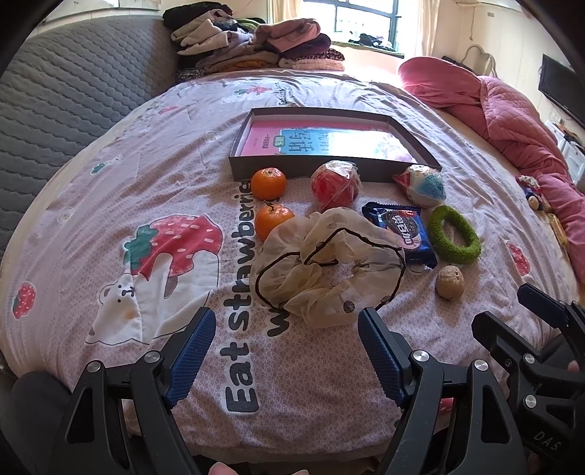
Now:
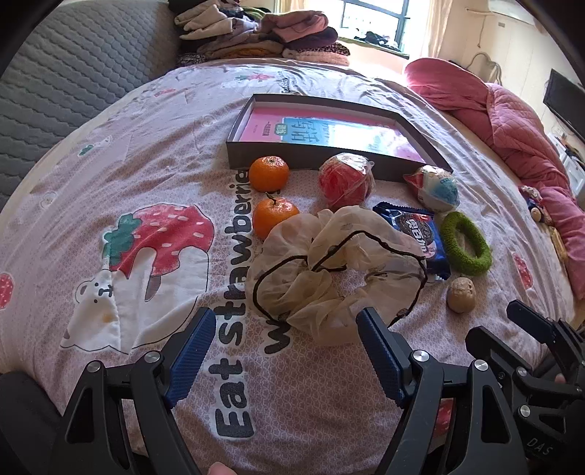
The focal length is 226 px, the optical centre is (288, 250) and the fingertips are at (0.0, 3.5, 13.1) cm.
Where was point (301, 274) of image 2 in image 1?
[295, 267]
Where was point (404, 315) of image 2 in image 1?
[387, 301]
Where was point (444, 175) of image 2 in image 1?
[429, 172]
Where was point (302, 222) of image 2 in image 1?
[297, 224]
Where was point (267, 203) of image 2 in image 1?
[266, 210]
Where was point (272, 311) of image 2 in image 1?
[273, 300]
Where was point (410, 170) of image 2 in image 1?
[399, 170]
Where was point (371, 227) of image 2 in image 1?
[352, 225]
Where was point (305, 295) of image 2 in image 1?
[299, 284]
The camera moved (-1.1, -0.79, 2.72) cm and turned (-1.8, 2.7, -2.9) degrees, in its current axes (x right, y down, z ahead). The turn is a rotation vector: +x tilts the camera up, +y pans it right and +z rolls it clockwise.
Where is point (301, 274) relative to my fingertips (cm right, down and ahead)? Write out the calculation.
In image 1: (295, 267)
Lens distortion: small
Without the rotation = (295, 267) rotated by (1.8, -2.7, 2.9) degrees = (284, 260)
Disparity in x = 284 − 301 = -17 px
Pixels from centre = 284 − 288 = -4 px
Depth = (focal length × move right − pixels from centre × move ahead) / disparity = (226 × (-1.1) − (-4) × 2.72) / (-17) = (-248.6 − (-10.88)) / (-17) = -237.72 / (-17) = 14.0 cm
Right of the camera = (x − centre x) × depth / focal length = (301 − 288) × 14.0 / 226 = 0.8 cm
Down from the camera = (y − centre y) × depth / focal length = (274 − 250) × 14.0 / 226 = 1.5 cm
Offset = (right, down, depth) − fingertips = (0.8, 1.5, 14.0) − (0.0, 3.5, 13.1) = (0.8, -2.0, 0.9) cm
Between the fingers? maybe
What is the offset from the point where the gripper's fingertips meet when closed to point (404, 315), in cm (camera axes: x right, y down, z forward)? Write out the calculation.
In image 1: (387, 301)
Lens distortion: too large to triangulate
Estimated depth ≈ 12.5 cm
Right of the camera ≈ 7.3 cm
Down from the camera ≈ 4.1 cm
Offset = (right, down, depth) − fingertips = (7.3, 4.1, 12.5) − (0.0, 3.5, 13.1) = (7.3, 0.6, -0.6) cm
Between the fingers? no
